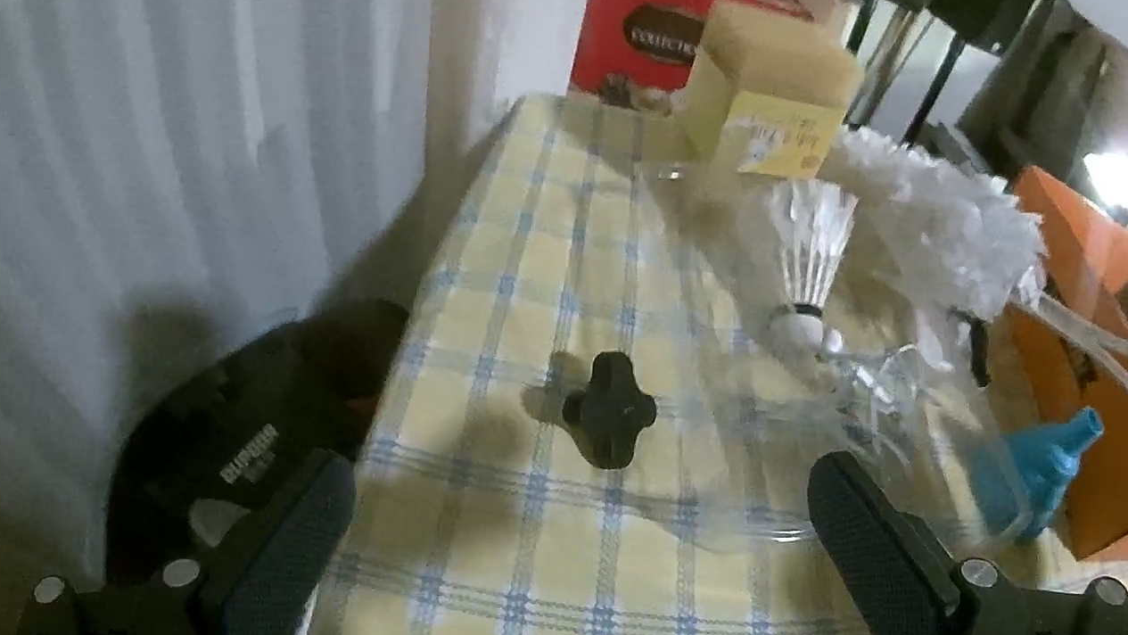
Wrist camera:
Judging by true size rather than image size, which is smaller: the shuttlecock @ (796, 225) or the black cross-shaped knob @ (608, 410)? the black cross-shaped knob
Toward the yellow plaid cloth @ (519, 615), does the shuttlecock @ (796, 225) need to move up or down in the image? down
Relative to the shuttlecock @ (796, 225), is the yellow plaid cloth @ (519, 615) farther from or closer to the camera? closer
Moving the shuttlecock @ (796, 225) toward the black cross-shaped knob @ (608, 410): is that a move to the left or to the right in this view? left
